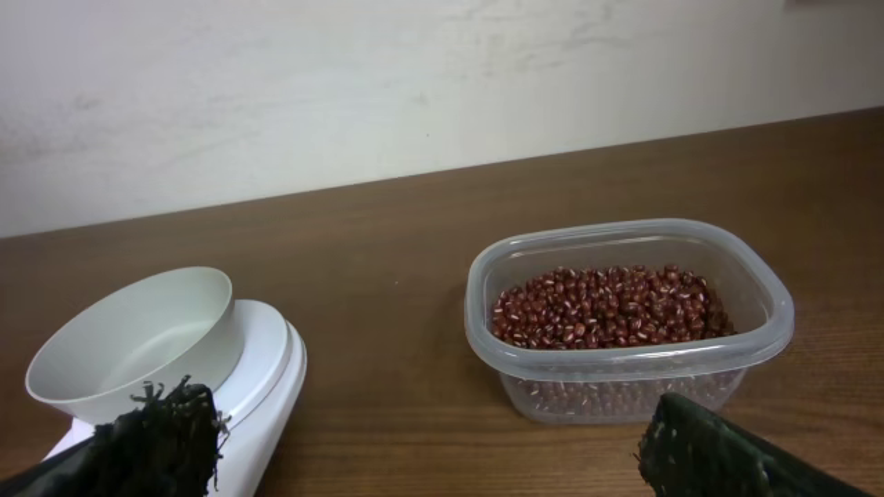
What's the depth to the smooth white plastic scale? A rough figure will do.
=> 11 inches
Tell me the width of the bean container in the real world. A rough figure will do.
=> 6 inches
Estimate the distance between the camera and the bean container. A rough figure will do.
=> 9 inches
